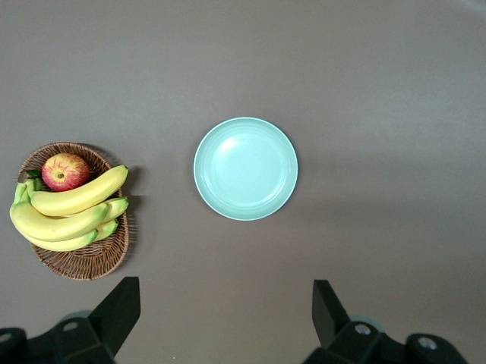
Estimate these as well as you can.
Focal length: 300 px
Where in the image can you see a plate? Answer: x=245, y=167
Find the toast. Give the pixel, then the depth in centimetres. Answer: I can't tell, because I don't see any toast.
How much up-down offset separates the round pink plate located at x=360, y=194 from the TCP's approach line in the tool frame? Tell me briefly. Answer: I can't see the round pink plate here.
